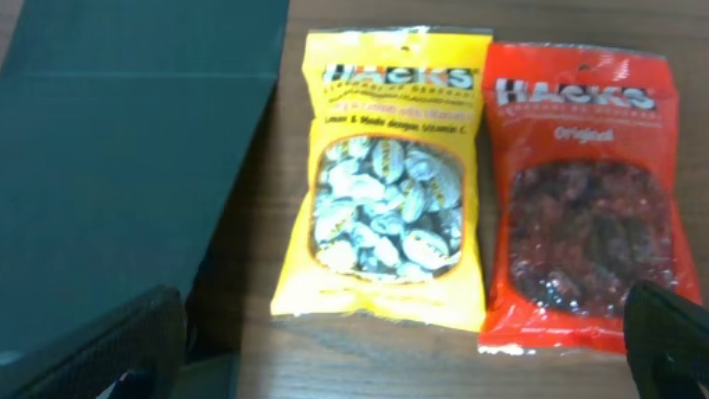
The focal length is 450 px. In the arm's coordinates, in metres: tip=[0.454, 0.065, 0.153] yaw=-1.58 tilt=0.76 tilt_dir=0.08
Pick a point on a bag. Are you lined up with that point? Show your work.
Bag: at (579, 99)
Spot straight below the gripper: (422, 313)
Offset right in the image ≈ 0.089 m
Offset up in the image ≈ 0.114 m
Image right, in the arm's axes = (cos(yaw), sin(yaw)) = (cos(-1.58), sin(-1.58)) = (-0.009, -1.000)
Image up, in the arm's axes = (-sin(yaw), cos(yaw)) = (1.000, -0.009)
Move = offset right × image right + offset up × image up = 0.089 × (-0.009, -1.000) + 0.114 × (1.000, -0.009) = (0.113, -0.090) m
Target = tip + move = (0.454, 0.065) + (0.113, -0.090) = (0.567, -0.025) m
Length of the move = √(0.113² + (-0.090)²) = 0.144 m
Lined up (within 0.02 m)? 0.144 ≥ 0.02, so no
